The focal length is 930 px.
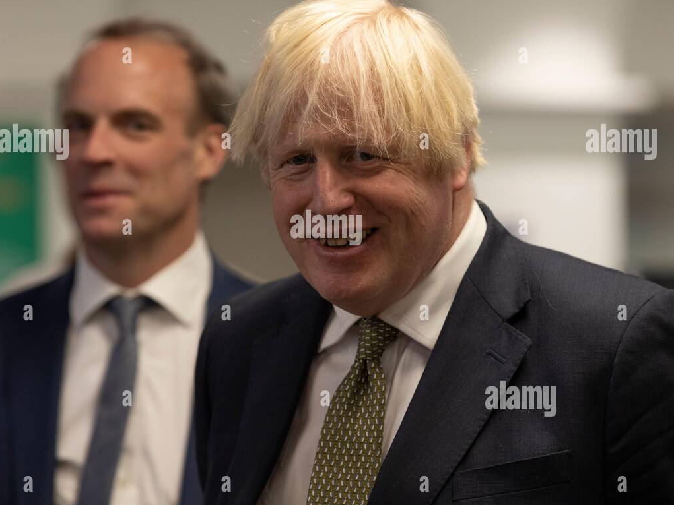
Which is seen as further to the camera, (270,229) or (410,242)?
(270,229)

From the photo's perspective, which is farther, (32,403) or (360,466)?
(32,403)

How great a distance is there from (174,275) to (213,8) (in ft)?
8.18

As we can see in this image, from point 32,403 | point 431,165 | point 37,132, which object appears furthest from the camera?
point 37,132

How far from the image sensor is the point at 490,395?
4.76ft

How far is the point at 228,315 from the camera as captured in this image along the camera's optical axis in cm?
190

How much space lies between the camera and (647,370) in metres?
1.39

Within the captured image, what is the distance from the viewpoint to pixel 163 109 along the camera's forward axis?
2.39 meters

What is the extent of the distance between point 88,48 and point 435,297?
139 centimetres

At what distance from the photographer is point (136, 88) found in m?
2.37

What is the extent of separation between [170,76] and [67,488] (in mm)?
1061

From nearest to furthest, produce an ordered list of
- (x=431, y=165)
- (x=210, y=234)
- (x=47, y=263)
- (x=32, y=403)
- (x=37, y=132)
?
(x=431, y=165) < (x=32, y=403) < (x=37, y=132) < (x=47, y=263) < (x=210, y=234)

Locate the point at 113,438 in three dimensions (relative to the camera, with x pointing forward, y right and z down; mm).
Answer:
(2221, -534, 445)

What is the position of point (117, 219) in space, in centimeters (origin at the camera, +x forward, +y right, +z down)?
(233, -55, -8)

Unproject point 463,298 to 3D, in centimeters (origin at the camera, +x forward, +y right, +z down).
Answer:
(153, 21, 8)

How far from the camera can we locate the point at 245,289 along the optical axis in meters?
2.40

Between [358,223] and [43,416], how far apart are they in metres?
1.14

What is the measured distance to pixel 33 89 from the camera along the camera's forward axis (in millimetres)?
4192

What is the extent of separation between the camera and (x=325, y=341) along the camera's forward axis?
1.69 m

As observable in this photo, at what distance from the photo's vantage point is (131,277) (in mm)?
2394

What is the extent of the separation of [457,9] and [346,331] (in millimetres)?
2741

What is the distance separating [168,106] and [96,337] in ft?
2.04

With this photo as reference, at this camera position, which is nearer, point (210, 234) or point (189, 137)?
point (189, 137)
